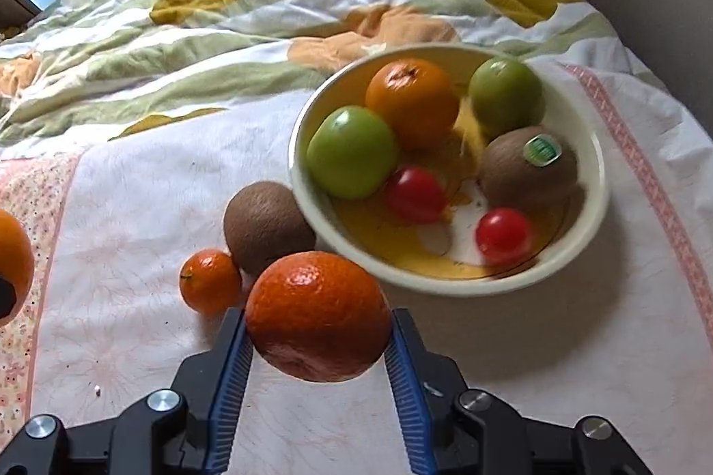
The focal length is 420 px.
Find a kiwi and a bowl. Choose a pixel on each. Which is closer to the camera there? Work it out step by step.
Kiwi: at (267, 226), depth: about 22.2 cm
Bowl: at (347, 88), depth: about 28.7 cm
Compare the depths: 22.2 < 28.7
Closer to the camera: kiwi
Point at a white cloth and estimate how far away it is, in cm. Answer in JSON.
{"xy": [665, 270], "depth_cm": 19.5}
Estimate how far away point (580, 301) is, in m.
0.20
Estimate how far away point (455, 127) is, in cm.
27.8
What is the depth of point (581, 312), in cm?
19.8
